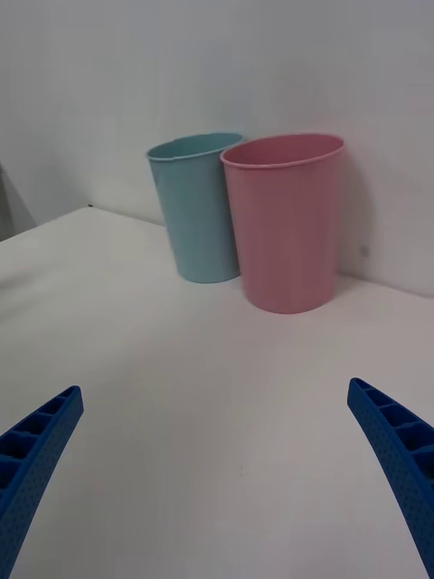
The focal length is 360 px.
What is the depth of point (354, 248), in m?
0.551
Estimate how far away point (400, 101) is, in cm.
41.5
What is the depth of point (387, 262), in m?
0.525
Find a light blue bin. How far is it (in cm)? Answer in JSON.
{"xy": [190, 184], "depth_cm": 53.4}
